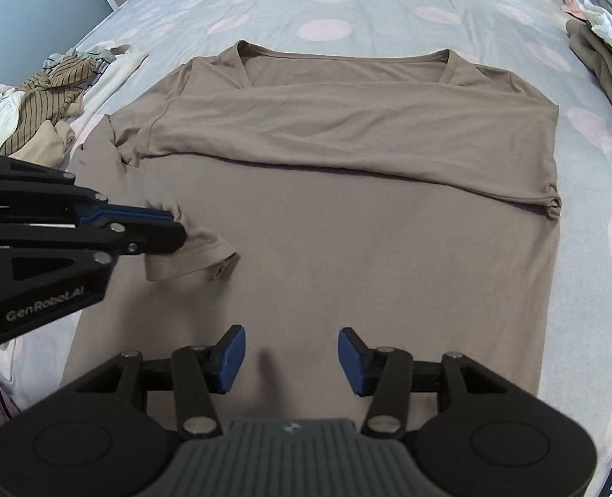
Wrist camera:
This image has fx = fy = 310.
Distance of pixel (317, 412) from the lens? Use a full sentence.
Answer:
The camera is separated from pixel (317, 412) by 16.9 centimetres.
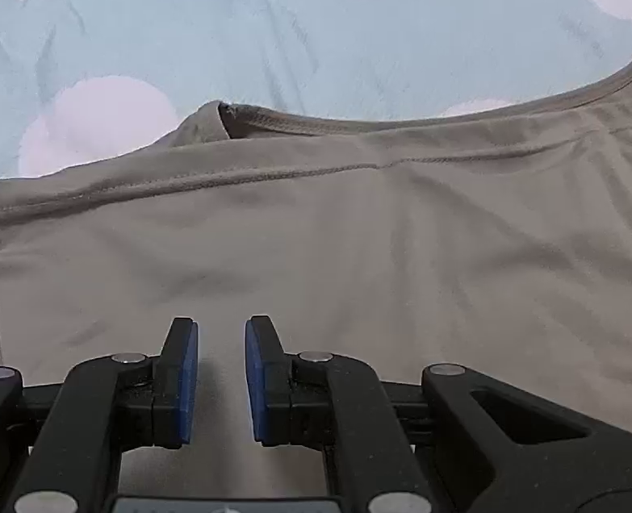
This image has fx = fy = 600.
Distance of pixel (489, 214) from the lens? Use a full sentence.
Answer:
The camera is separated from pixel (489, 214) by 23.2 centimetres.
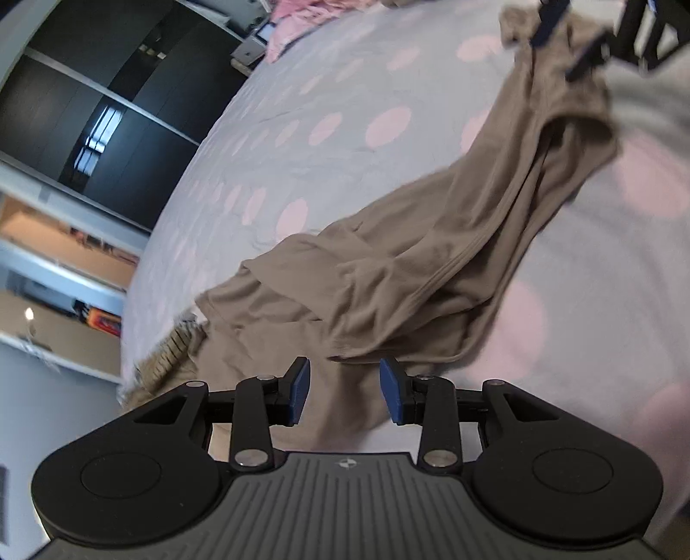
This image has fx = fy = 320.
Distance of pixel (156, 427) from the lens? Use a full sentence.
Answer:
The camera is separated from pixel (156, 427) by 6.1 centimetres.
